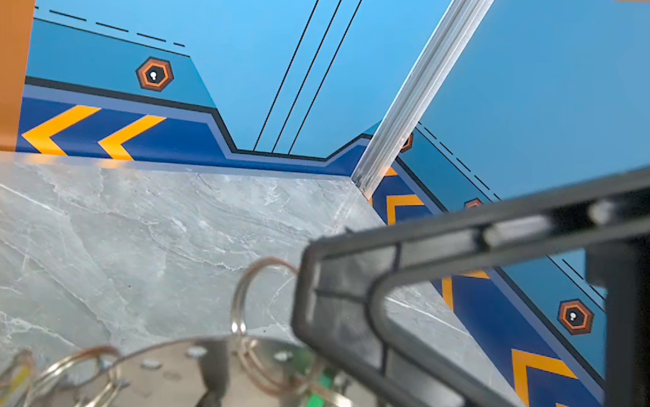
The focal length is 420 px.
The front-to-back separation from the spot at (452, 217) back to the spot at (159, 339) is 0.328 meters.
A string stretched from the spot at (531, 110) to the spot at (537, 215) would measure 0.654 meters.
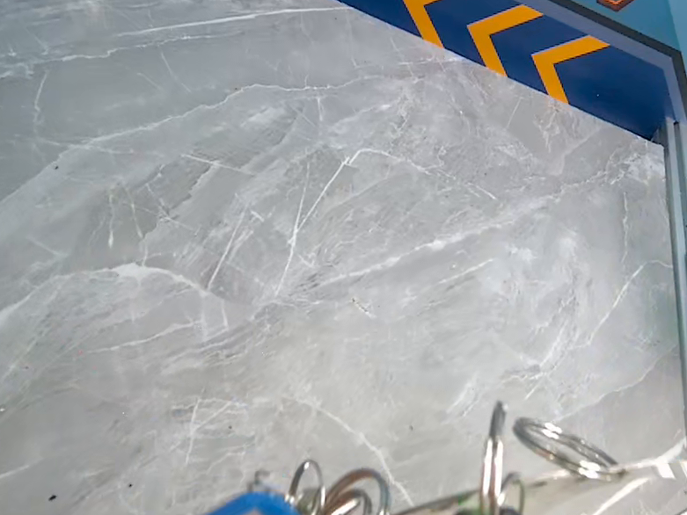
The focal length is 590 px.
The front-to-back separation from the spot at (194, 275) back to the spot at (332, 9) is 0.220 meters.
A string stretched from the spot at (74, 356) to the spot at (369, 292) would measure 0.163 meters.
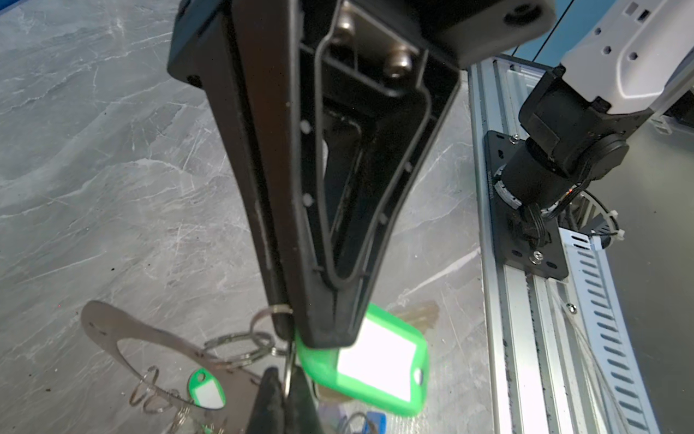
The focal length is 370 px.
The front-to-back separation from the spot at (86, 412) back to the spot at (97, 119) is 0.138 meters.
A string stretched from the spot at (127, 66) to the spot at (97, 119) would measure 0.104 meters.
